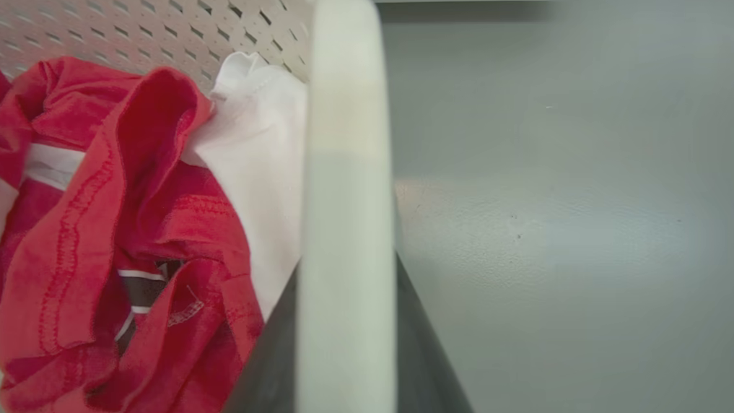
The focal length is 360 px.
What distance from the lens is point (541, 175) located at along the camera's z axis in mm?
209

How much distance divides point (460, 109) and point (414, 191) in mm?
56

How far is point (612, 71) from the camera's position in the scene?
202 mm

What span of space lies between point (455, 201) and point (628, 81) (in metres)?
0.115

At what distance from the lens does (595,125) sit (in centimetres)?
20.4

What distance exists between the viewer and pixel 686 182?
0.635ft

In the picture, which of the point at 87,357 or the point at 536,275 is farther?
the point at 536,275

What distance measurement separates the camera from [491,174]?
0.701ft

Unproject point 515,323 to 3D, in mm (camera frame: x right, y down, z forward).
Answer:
(88, 70, 208)

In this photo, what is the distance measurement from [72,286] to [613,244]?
0.263 metres

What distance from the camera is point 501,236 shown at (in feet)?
0.696

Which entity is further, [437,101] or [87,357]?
[437,101]

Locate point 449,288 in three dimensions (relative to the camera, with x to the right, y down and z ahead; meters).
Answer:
(0.049, 0.049, 0.212)

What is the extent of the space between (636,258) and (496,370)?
0.101m

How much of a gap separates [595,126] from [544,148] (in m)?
0.029

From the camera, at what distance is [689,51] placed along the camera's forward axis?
0.194m

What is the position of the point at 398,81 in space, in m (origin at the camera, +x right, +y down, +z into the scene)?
(0.019, -0.076, 0.223)

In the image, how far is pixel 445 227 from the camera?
0.215 m

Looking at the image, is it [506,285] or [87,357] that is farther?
[506,285]

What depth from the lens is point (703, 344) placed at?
0.188 m

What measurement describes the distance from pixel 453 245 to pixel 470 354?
0.065 m
